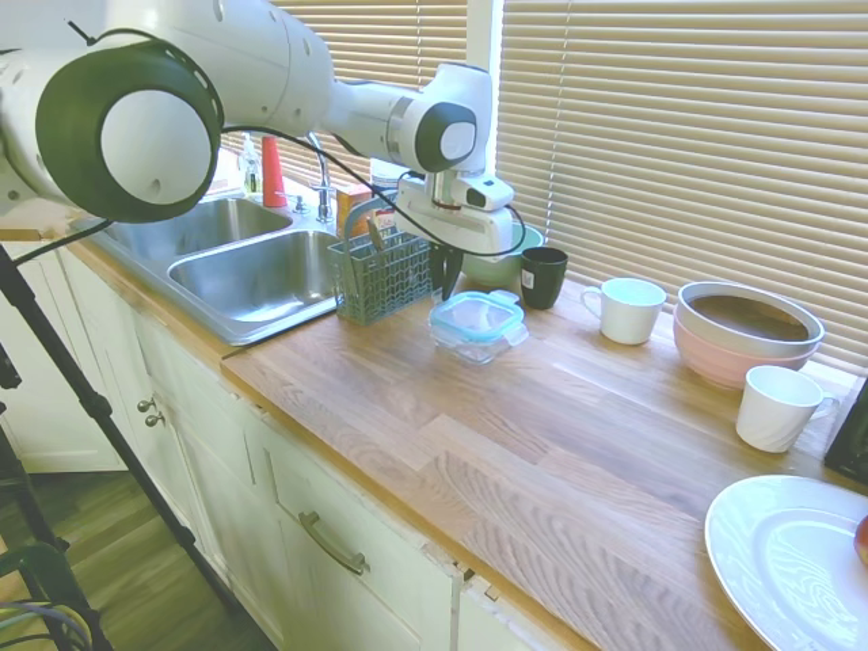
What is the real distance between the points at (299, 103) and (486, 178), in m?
0.355
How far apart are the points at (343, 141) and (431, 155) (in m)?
0.137
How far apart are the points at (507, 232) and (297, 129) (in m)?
0.364
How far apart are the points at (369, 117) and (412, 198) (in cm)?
17.7
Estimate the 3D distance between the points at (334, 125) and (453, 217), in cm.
21.9
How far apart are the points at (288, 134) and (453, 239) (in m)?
0.353
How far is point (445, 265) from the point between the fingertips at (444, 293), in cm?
5.8
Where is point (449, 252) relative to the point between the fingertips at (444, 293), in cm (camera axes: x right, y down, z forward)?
0.7, -6.0, -5.4
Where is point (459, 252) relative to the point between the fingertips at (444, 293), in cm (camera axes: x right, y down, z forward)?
2.2, -5.9, -6.4
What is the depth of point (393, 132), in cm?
64.0
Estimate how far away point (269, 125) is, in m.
0.459
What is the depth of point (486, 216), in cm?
73.5
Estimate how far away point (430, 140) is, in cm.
62.7
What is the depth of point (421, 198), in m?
0.806
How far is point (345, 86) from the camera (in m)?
0.656
